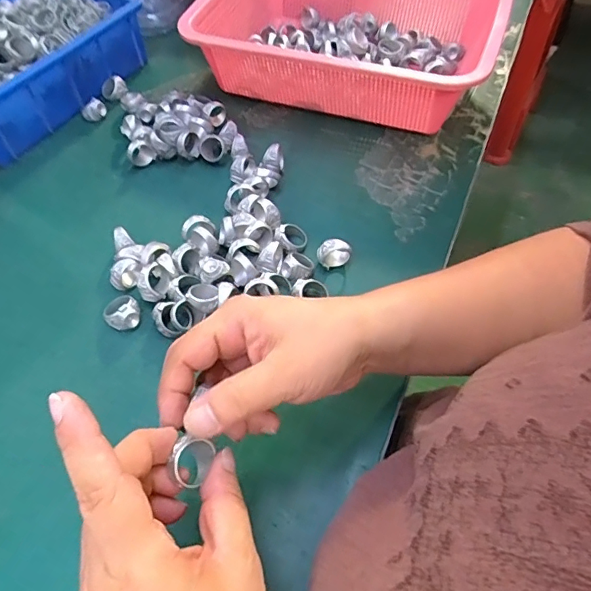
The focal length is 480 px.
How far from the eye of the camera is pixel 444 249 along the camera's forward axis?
41.1 cm

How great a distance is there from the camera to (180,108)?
0.477 metres

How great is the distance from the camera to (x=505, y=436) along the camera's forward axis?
0.198 m

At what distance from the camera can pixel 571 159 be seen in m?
1.408

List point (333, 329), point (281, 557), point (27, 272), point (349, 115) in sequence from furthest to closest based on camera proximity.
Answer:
point (349, 115) → point (27, 272) → point (281, 557) → point (333, 329)

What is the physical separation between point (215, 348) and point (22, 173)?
1.137ft

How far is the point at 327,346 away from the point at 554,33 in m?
1.619

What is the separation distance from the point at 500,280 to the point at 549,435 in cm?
13.9

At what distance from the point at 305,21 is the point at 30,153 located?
0.348 m

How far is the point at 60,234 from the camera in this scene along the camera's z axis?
42.8cm

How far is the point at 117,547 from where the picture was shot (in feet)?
0.582

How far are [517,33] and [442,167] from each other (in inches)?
10.65

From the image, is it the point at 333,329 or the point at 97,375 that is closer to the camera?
the point at 333,329

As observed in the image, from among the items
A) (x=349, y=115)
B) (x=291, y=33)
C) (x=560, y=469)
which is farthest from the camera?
(x=291, y=33)

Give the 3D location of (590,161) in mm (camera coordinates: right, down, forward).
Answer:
(841, -385, 1387)

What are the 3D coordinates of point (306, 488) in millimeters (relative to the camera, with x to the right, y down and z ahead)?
(7, 120, 311)

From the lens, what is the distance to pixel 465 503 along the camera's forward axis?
0.196m

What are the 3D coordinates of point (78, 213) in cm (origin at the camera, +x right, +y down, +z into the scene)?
(-20.1, -7.6, 44.1)

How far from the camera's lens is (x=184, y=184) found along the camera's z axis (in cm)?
45.1

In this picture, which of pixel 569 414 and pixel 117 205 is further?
pixel 117 205

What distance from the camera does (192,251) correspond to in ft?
1.269

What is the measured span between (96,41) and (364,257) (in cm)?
36.3

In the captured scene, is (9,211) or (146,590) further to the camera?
(9,211)
